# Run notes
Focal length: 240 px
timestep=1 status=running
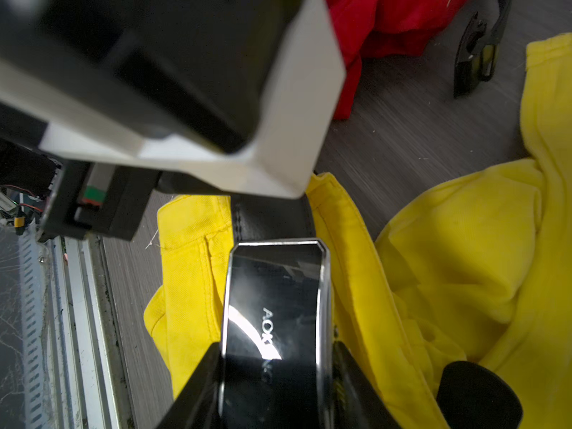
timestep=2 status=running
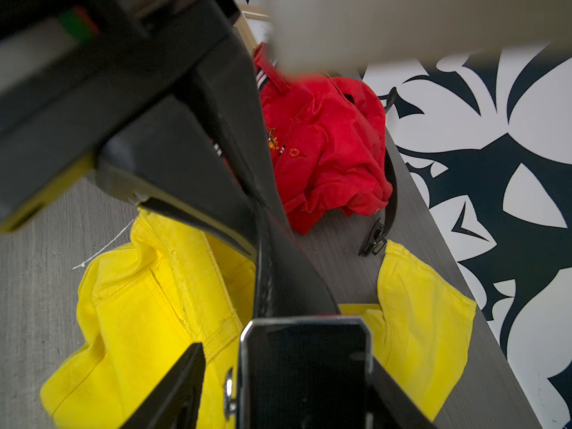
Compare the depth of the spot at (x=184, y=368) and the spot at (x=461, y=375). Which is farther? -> The spot at (x=461, y=375).
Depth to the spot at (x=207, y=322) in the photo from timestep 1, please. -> About 15.5cm.
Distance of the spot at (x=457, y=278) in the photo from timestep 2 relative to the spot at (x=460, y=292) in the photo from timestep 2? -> About 4.5cm.
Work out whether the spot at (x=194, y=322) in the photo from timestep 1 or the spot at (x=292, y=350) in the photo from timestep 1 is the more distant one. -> The spot at (x=194, y=322) in the photo from timestep 1.
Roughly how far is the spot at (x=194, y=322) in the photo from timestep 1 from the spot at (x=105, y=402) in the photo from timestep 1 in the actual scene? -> About 21.5cm.
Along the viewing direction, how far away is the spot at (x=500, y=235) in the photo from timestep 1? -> About 15.4cm.
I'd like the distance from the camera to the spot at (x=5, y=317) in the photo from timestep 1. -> About 33.9cm.
